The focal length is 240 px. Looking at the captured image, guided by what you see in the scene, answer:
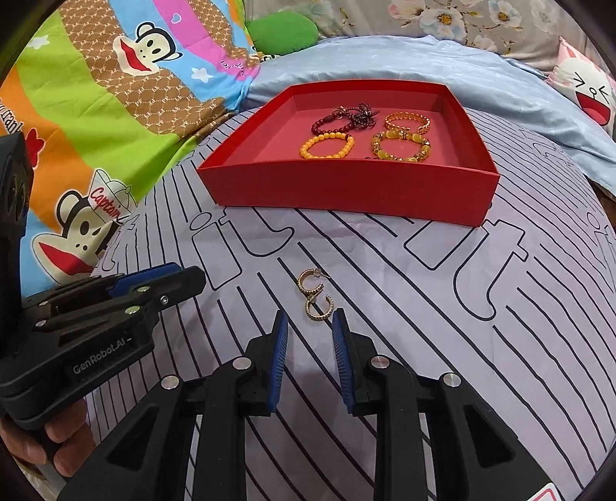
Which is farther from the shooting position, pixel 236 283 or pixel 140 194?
pixel 140 194

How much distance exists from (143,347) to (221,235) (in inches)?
5.68

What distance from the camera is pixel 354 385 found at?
2.77 inches

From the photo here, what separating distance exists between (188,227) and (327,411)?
212 mm

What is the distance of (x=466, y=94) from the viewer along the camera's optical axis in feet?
0.973

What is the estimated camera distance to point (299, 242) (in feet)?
0.580

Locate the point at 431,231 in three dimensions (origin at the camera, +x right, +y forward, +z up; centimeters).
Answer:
(8.9, 15.6, 2.0)

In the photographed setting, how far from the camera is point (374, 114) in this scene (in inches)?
10.46

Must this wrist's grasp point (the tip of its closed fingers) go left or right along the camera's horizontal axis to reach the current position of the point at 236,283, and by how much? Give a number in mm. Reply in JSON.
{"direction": "left", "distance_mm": 55}

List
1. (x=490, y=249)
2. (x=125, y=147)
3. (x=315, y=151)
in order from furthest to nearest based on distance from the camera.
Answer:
(x=125, y=147) > (x=315, y=151) > (x=490, y=249)

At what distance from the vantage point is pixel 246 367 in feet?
0.246

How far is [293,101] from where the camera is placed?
12.71 inches

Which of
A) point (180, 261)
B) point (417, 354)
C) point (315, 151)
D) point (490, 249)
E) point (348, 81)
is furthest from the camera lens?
point (348, 81)

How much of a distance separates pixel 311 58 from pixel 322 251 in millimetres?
700

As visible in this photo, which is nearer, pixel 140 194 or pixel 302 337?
pixel 302 337

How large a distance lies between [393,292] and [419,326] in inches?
1.08

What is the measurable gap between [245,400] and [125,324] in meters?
0.051

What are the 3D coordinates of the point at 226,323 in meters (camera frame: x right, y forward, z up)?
(-0.057, 0.154, -0.044)

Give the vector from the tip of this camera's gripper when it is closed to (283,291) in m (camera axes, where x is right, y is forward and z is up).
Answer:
(-0.018, 0.029, 0.015)

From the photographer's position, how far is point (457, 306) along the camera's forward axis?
0.124 metres

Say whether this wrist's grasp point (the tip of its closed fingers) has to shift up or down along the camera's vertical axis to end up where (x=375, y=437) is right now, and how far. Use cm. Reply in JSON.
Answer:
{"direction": "down", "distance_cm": 5.6}

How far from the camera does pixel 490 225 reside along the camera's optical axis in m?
0.147

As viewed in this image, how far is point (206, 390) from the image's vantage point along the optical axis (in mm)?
68

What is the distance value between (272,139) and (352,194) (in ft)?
0.616

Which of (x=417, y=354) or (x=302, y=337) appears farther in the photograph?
(x=302, y=337)

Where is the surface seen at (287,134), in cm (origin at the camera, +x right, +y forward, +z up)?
(-3.0, 29.2, 16.9)

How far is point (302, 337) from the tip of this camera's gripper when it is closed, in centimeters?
1.4
